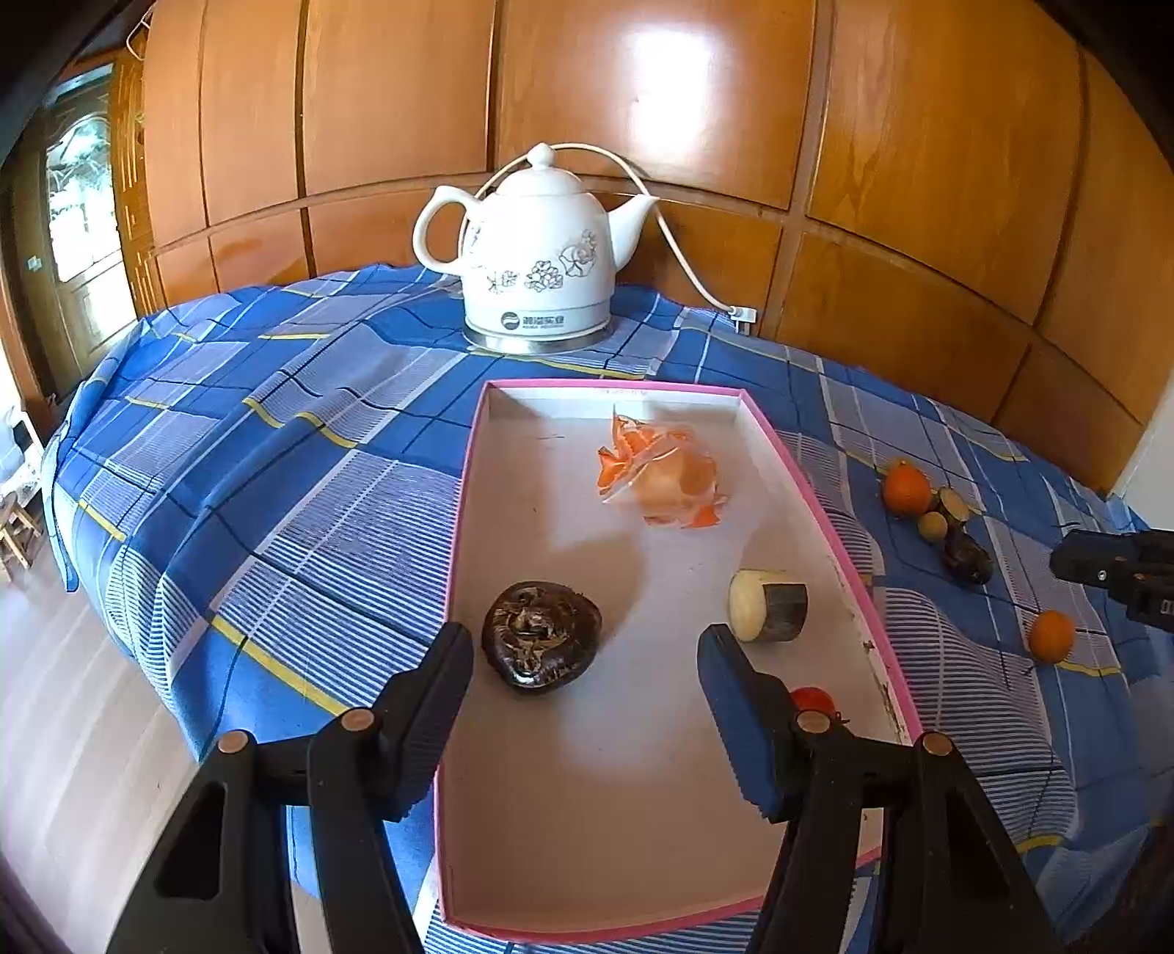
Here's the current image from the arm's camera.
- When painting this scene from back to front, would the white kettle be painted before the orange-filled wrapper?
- yes
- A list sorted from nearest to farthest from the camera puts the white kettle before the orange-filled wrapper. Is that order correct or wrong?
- wrong
